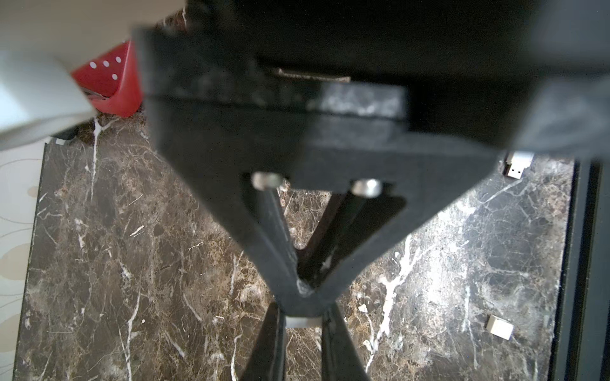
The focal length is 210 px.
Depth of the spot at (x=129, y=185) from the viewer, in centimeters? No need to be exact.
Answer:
I'd estimate 31 cm.
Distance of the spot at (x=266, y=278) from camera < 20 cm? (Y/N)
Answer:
Y
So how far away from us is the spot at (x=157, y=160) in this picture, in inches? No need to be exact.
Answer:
Its depth is about 12 in.
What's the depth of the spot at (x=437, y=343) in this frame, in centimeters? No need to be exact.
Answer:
That's 24 cm.
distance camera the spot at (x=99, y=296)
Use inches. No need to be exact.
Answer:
Roughly 12 in from the viewpoint.
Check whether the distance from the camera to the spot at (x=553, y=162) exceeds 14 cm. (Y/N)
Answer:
Y
